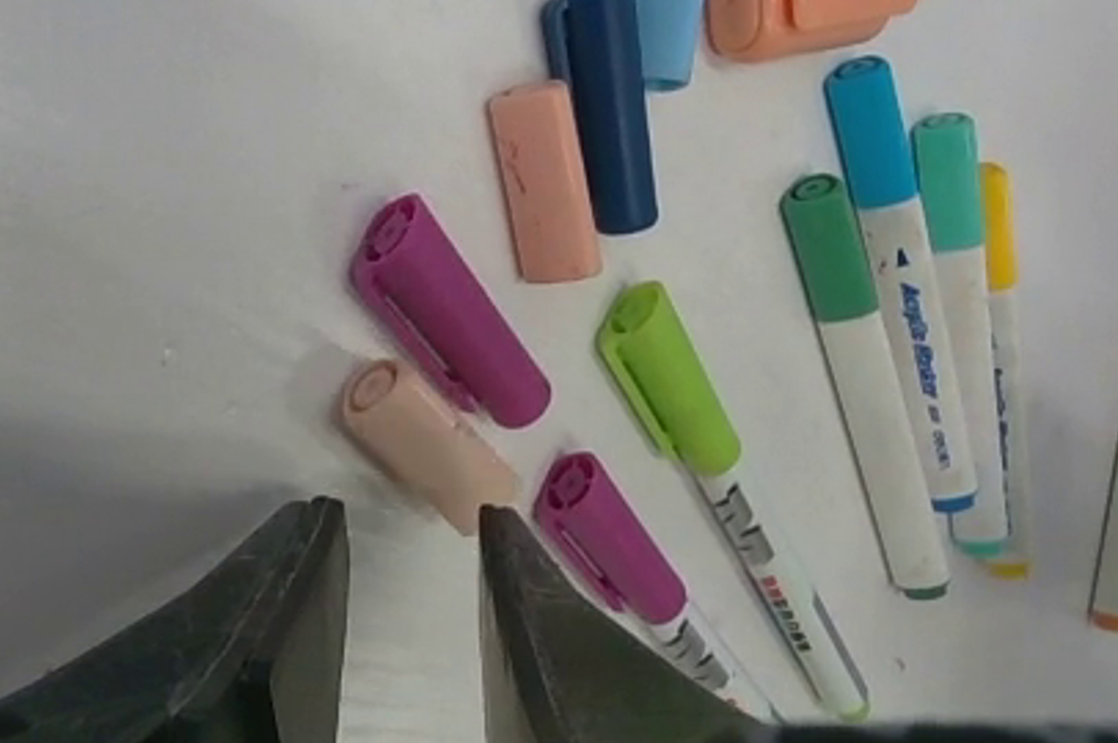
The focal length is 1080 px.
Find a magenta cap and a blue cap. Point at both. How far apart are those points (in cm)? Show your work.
Magenta cap: at (414, 282), depth ≈ 15.1 cm
Blue cap: at (860, 89), depth ≈ 21.5 cm
Gap across the image ≈ 9.9 cm
Depth gap = 21.5 − 15.1 = 6.4 cm
Total distance = √(gap across the image² + depth gap²) = √(9.9² + 6.4²) = 11.8 cm
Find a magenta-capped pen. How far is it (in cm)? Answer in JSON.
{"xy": [585, 515], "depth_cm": 18.2}
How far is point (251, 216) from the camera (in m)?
0.143
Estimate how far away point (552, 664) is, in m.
0.088
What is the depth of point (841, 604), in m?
0.261
